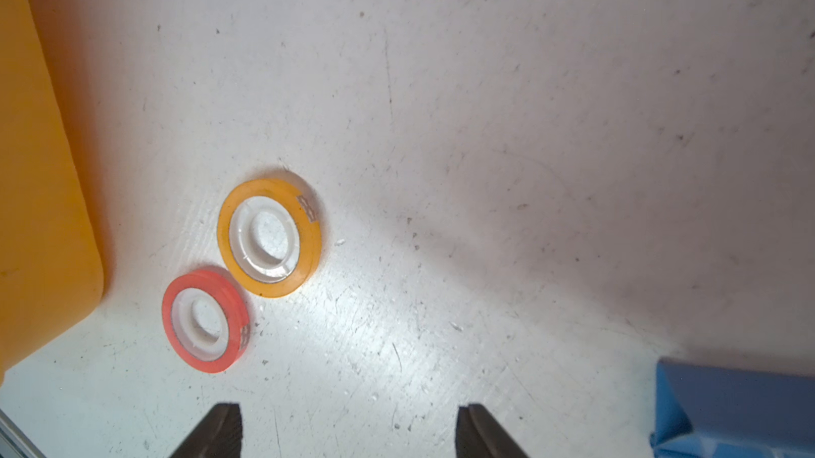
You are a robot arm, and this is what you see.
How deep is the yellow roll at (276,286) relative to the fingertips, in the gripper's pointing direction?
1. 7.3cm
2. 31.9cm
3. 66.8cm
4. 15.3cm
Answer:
1
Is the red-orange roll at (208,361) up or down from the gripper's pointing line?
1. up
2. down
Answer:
2
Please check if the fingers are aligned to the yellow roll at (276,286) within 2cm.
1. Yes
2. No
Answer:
2
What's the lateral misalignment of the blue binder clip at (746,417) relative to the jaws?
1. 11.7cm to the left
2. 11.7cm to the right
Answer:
2
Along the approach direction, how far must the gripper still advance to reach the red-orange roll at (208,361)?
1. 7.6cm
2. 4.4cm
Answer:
1
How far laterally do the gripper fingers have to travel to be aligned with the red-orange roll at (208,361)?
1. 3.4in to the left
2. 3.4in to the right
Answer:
1
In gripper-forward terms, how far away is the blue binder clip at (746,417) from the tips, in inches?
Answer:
0.3in
